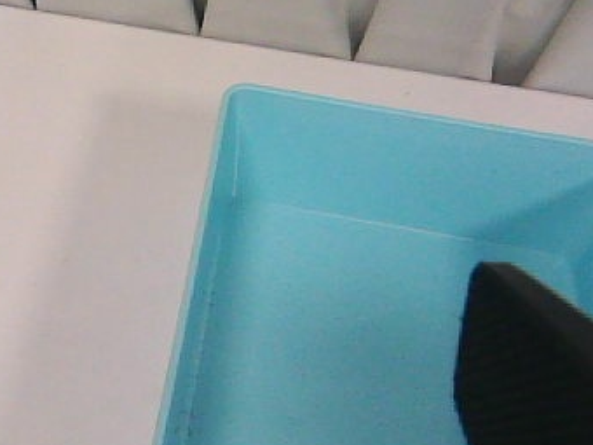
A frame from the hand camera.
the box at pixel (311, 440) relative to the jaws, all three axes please Right 5.7 cm, down 24.9 cm and forward 26.7 cm.
